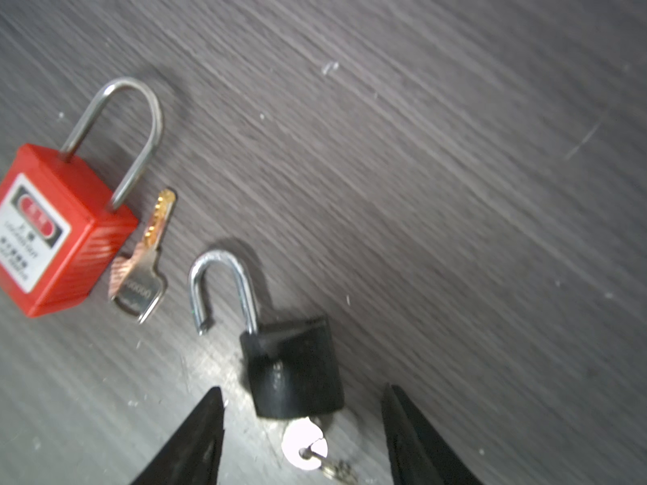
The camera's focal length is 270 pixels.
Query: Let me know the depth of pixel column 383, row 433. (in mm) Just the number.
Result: 100
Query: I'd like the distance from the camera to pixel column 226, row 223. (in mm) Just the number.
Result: 102
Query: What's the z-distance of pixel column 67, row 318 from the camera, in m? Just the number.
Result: 0.112
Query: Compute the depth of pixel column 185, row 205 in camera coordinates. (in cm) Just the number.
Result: 10.3
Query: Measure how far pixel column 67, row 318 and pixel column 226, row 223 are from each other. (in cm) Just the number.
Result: 8.5
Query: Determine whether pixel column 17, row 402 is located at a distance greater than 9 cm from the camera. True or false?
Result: true
